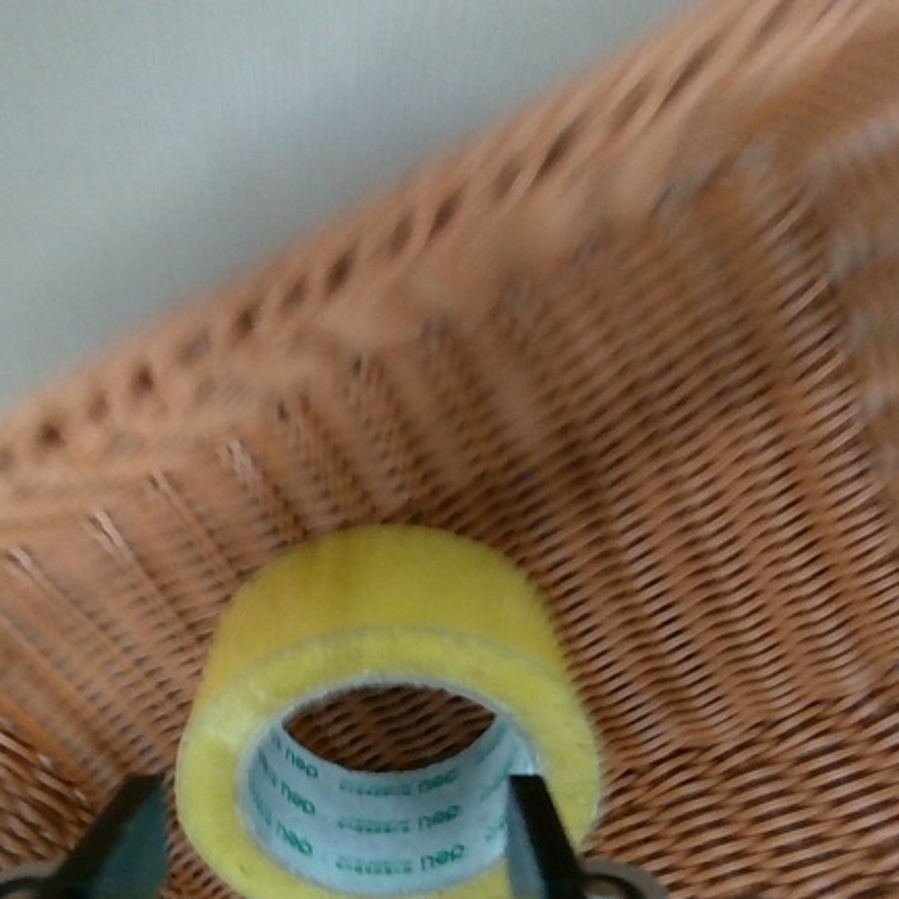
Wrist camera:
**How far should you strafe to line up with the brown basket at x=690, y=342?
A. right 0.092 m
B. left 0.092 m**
A. right 0.092 m

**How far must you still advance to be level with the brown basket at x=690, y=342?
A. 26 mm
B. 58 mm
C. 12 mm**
B. 58 mm

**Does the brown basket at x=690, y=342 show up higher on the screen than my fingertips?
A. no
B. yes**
B. yes

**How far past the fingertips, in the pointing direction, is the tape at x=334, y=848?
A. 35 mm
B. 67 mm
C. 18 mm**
B. 67 mm

